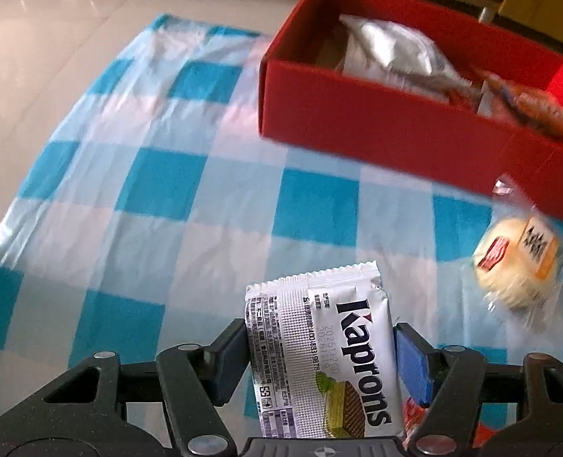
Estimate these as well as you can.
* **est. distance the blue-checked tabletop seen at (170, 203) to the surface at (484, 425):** 25.0 centimeters
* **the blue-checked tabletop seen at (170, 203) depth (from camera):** 25.6 centimeters
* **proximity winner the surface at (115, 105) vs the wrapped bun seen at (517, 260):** the wrapped bun seen at (517, 260)
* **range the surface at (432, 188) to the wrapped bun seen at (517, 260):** 9.1 centimeters
